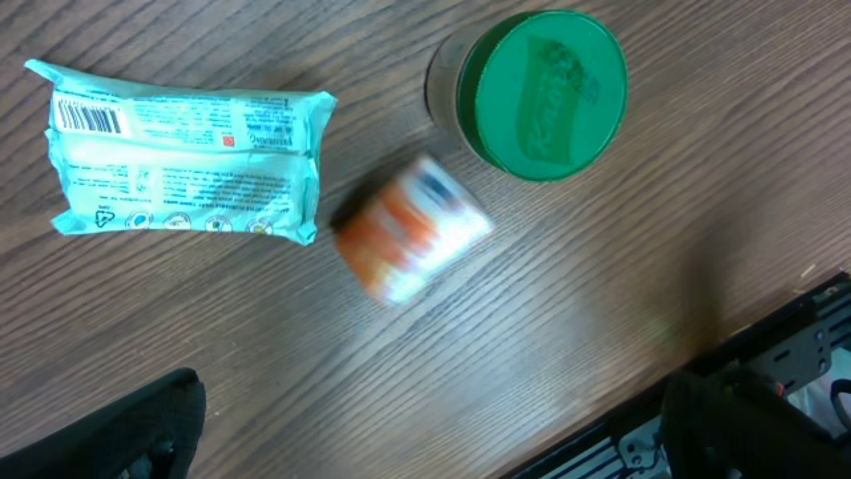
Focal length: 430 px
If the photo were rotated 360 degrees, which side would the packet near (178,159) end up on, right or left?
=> Left.
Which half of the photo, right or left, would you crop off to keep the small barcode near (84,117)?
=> Right.
